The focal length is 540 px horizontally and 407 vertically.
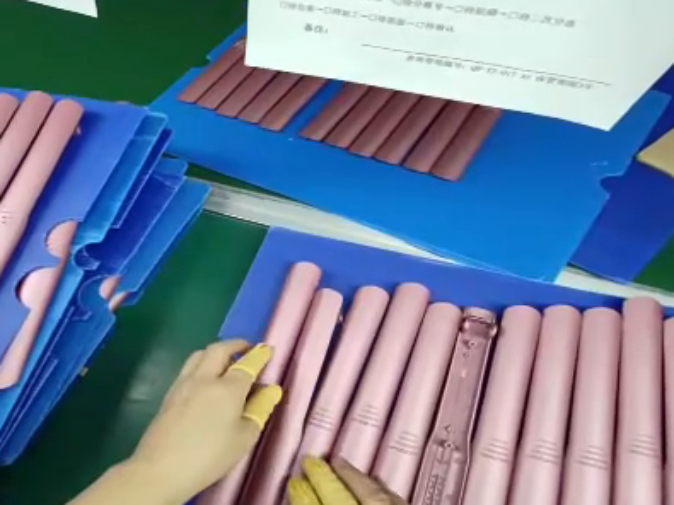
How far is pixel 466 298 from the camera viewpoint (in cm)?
46.6

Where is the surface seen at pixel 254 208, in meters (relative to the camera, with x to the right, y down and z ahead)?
(-0.090, -0.062, 0.552)

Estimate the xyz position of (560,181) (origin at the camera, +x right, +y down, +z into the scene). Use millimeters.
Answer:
(212, -97, 599)

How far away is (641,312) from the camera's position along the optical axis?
0.467 metres

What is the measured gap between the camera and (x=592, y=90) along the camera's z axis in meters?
0.210

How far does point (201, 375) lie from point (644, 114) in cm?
59.1

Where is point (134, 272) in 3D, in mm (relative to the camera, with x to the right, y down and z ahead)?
(-187, 24, 464)

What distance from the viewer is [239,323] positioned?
43.7cm

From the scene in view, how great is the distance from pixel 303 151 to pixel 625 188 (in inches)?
12.63

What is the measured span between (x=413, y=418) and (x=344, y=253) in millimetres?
177

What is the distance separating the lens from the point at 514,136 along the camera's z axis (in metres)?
0.618

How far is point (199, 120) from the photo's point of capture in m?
0.599

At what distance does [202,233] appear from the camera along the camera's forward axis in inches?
21.84

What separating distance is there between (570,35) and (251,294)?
32.9 centimetres

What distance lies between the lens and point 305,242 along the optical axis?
18.96 inches

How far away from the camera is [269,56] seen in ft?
0.724
